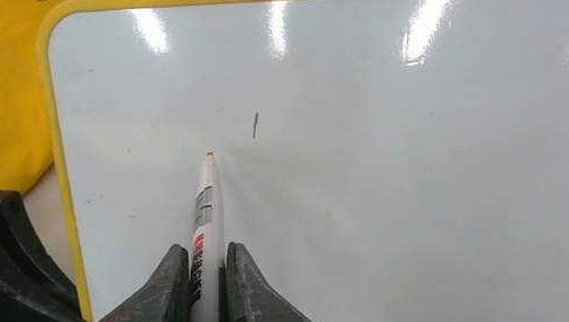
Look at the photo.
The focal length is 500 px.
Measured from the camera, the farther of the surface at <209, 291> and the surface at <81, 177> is the surface at <81, 177>.
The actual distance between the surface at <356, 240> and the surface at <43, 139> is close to 14 in.
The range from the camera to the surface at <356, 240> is 9 in.
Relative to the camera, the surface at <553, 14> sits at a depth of 8 in.
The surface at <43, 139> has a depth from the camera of 18 in.
